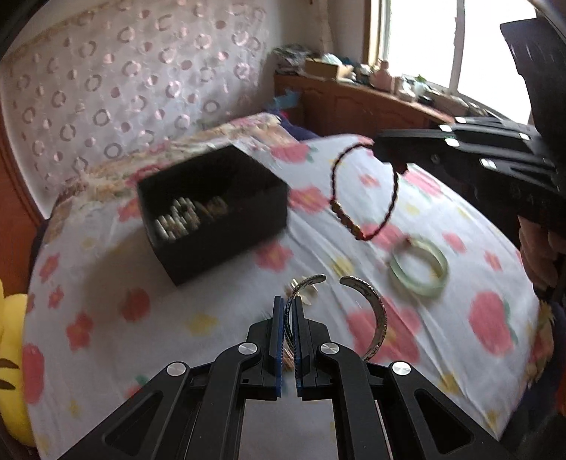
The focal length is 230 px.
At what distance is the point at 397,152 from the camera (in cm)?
11.6

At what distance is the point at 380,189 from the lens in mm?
302

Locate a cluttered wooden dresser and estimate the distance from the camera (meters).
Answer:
(363, 100), 1.285 meters

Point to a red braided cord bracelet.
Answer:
(363, 189)

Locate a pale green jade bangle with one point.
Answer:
(418, 268)

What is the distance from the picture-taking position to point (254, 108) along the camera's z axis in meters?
1.953

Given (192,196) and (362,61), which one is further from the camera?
(362,61)

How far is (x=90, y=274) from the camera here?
0.636ft

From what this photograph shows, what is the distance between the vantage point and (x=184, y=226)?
0.221m

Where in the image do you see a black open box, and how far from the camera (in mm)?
[213, 208], 236 mm

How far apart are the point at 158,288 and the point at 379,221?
0.246 meters

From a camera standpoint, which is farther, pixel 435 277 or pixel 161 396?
pixel 435 277

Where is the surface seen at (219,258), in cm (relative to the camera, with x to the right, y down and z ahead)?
(-5.7, 2.6, 20.1)

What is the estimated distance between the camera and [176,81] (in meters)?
1.437

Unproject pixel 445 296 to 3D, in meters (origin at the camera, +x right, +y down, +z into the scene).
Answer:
(0.160, 0.062, 0.177)

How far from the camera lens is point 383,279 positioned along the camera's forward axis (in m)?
0.195

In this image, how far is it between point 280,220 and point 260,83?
6.948 ft

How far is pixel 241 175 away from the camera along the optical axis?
0.251 metres

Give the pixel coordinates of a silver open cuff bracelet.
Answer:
[378, 321]

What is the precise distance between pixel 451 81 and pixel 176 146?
185.0 cm

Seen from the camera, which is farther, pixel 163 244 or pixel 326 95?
pixel 326 95

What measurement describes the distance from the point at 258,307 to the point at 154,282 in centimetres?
10.6
